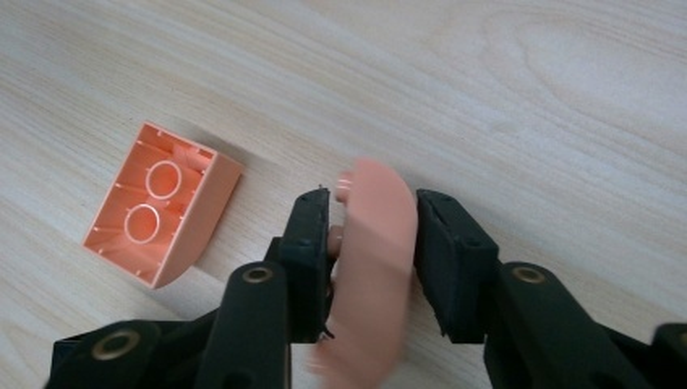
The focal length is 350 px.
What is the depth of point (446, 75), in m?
0.130
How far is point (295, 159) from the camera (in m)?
0.134
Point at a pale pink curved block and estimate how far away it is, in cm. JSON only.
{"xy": [368, 268], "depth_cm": 8.6}
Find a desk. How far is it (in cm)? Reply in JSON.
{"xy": [527, 98], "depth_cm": 12.4}
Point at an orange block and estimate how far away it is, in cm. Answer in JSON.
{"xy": [157, 206], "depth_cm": 11.9}
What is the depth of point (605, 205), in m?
0.115
